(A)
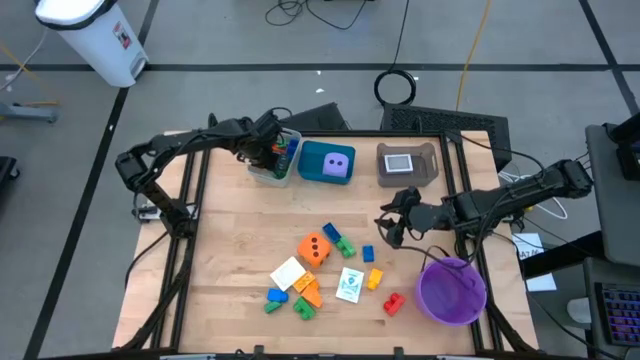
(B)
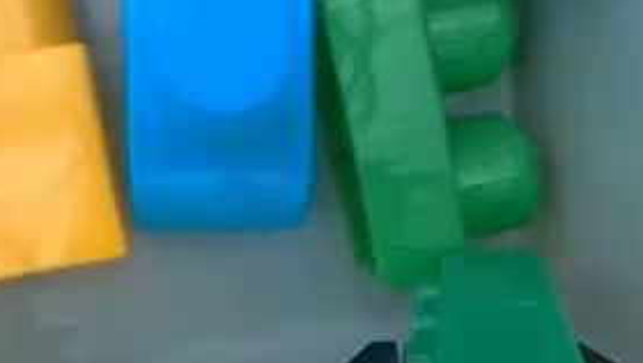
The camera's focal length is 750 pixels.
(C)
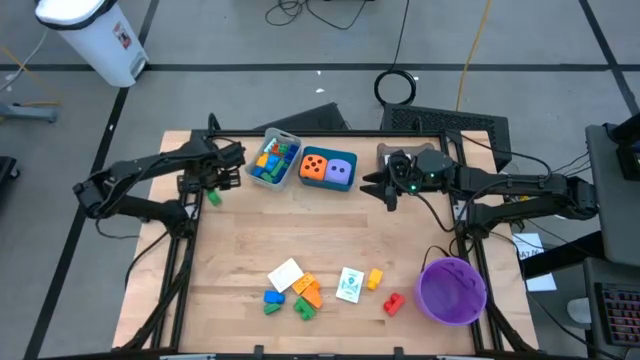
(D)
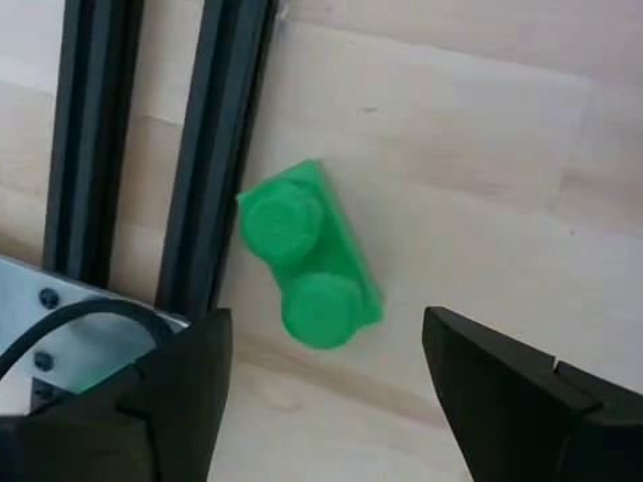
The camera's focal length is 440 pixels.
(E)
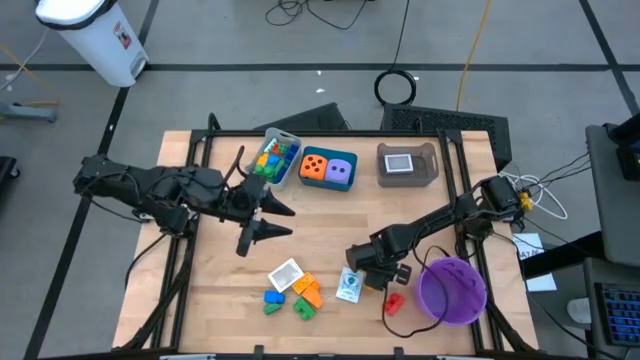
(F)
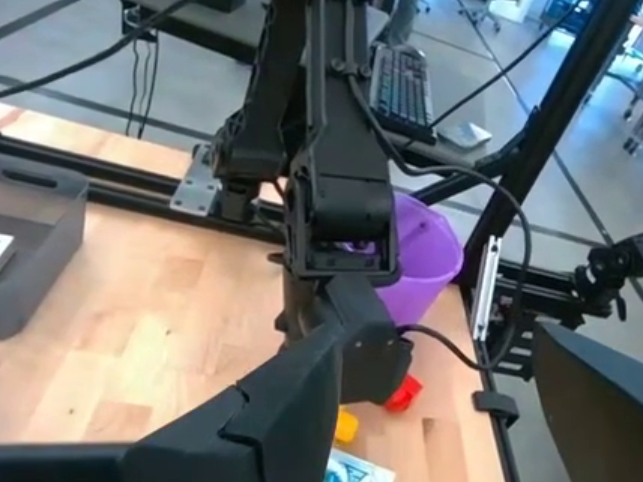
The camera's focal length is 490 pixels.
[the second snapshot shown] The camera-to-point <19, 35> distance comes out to 0.13 m.
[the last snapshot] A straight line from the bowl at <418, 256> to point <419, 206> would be 0.07 m long.
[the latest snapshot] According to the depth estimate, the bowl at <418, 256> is 0.65 m from the camera.
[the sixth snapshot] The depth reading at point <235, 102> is 2.94 m.
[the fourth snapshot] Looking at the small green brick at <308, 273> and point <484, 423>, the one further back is the small green brick at <308, 273>.
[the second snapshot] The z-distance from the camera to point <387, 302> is 0.18 m.
